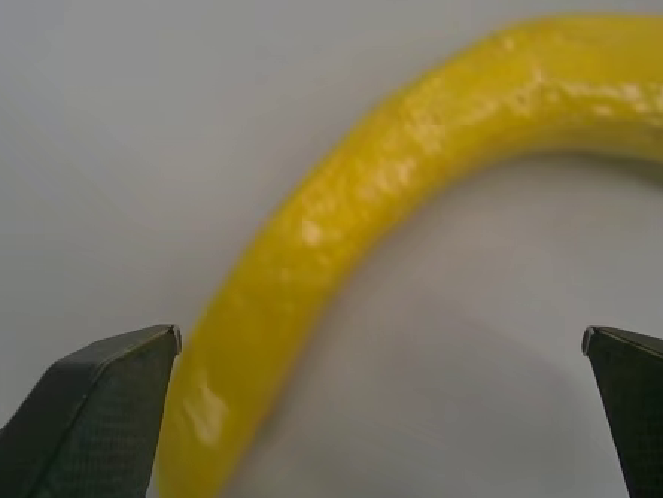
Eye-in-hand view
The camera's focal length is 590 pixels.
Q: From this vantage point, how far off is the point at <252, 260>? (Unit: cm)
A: about 11.6 centimetres
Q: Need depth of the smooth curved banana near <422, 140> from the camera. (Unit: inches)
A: about 4.5 inches
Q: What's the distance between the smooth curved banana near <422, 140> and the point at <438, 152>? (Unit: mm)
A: about 4 millimetres
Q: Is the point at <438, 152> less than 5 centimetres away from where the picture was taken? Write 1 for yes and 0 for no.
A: 0
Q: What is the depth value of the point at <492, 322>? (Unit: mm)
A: about 126 millimetres
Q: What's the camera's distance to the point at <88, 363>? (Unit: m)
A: about 0.072 metres
